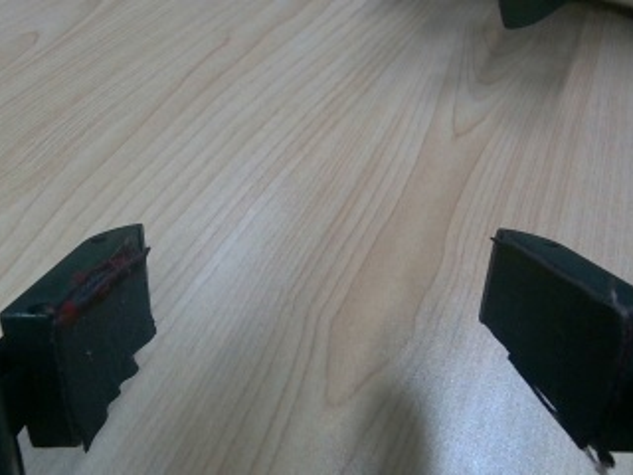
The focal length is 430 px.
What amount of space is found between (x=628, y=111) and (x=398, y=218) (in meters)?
0.134

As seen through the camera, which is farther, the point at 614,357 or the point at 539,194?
the point at 539,194

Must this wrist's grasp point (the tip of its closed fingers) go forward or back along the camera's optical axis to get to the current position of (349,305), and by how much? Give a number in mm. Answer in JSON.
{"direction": "forward", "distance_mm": 20}

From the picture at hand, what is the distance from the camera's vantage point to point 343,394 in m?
0.117

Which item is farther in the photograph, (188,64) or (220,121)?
(188,64)

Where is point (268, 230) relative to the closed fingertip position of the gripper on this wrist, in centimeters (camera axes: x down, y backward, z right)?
(-1.0, -3.6, -1.6)

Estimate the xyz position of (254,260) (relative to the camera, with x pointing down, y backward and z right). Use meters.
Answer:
(0.008, -0.142, -0.021)

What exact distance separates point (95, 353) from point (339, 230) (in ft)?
0.317

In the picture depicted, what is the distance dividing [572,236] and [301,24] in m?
0.177

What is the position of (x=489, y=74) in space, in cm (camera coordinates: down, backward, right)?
(-8.2, -22.2, 8.6)

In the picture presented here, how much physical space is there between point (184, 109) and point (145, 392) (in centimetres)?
12.6

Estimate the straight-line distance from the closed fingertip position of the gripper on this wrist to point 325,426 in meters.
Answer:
0.041

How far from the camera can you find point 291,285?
0.449 ft

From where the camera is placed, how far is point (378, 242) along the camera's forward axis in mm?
151

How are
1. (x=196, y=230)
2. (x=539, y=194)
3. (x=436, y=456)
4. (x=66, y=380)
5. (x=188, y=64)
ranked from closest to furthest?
(x=66, y=380), (x=436, y=456), (x=196, y=230), (x=539, y=194), (x=188, y=64)

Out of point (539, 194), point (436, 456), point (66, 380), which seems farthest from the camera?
point (539, 194)

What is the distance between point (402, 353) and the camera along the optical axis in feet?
0.413

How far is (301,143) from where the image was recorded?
179 millimetres

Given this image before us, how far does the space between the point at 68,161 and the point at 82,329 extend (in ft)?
0.409

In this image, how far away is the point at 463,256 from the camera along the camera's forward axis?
0.490 feet

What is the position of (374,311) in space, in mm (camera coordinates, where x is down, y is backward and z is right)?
(23, -134, 18)

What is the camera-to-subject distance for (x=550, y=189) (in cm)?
17.3

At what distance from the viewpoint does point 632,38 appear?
253 mm

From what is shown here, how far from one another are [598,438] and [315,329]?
0.073 metres

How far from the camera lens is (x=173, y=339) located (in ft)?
0.400

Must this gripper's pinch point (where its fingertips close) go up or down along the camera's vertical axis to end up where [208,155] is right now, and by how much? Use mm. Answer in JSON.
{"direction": "up", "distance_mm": 41}

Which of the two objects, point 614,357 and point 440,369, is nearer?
point 614,357
